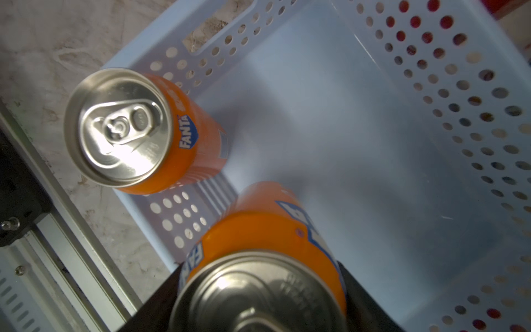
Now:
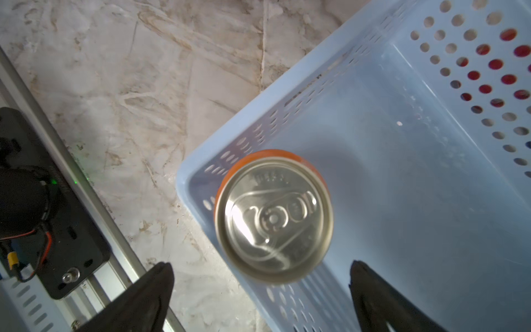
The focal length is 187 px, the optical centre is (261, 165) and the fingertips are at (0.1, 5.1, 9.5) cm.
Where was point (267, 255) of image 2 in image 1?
[117, 162]
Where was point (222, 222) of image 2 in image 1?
[75, 132]
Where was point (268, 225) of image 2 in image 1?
[114, 133]
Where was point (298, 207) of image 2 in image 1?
[143, 117]
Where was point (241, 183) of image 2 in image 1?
[92, 95]
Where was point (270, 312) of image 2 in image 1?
[151, 229]
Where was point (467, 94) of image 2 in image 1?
[389, 44]
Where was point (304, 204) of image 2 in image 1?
[148, 114]
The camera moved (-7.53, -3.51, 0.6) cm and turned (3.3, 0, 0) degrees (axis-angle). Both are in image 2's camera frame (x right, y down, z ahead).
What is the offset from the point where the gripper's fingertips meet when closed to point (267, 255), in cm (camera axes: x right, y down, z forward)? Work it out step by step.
In image 1: (117, 162)
Lens distortion: small
Without the rotation = (117, 162) rotated by (-3.3, 0, 0) degrees = (117, 173)
Parallax in x = 117 - 267 = -150 px
Pixels from centre = 117 - 261 = -144 px
Depth = (focal length × move right - pixels from centre × move ahead) / parallax = (187 × (-7.53) - (-144) × 0.6) / (-150) = (-1408.11 - (-86.4)) / (-150) = -1321.71 / (-150) = 8.8 cm
Right of the camera ≈ 0.3 cm
Down from the camera ≈ 4.0 cm
Offset = (right, down, depth) - fingertips = (0.3, 4.0, 8.8) - (0.1, 5.1, 9.5) = (0.2, -1.1, -0.7) cm
Would closing now pinch that exact spot? maybe
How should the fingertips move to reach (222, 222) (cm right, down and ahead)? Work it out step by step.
In image 1: (75, 132)
Lens distortion: small
Without the rotation = (75, 132) rotated by (-3.3, 0, 0) degrees = (77, 143)
Parallax in x = 77 - 222 = -145 px
Pixels from centre = 77 - 261 = -184 px
Depth = (focal length × move right - pixels from centre × move ahead) / parallax = (187 × (-7.53) - (-184) × 0.6) / (-145) = (-1408.11 - (-110.4)) / (-145) = -1297.71 / (-145) = 8.9 cm
Right of the camera = (x - centre x) × depth / focal length = (222 - 261) × 8.9 / 187 = -1.9 cm
Down from the camera = (y - centre y) × depth / focal length = (222 - 165) × 8.9 / 187 = 2.7 cm
Offset = (right, down, depth) - fingertips = (-1.9, 2.7, 8.9) - (0.1, 5.1, 9.5) = (-2.0, -2.4, -0.6) cm
Would closing now pinch that exact spot? no
